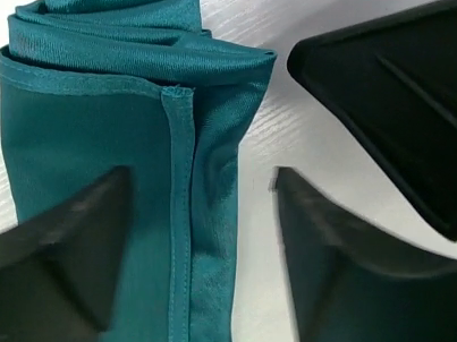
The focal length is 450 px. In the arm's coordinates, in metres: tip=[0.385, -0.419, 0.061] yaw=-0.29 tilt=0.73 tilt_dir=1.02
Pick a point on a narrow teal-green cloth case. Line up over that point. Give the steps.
Narrow teal-green cloth case: at (116, 78)
Going straight down, the gripper lands at: (194, 159)
Gap right in the image ≈ -0.028 m
Gap up in the image ≈ 0.031 m
Image right, in the arm's axes = (cos(yaw), sin(yaw)) = (cos(-0.29), sin(-0.29)) = (0.958, -0.286)
Image up, in the arm's axes = (-sin(yaw), cos(yaw)) = (0.286, 0.958)
Move = gap right * image right + gap up * image up = -0.028 * (0.958, -0.286) + 0.031 * (0.286, 0.958) = (-0.018, 0.038) m
Target = tip + move = (0.385, -0.419) + (-0.018, 0.038) = (0.367, -0.381) m
Distance to move = sqrt((-0.018)^2 + 0.038^2) = 0.042 m
Lined up already (within 0.02 m)? 0.042 >= 0.02, so no
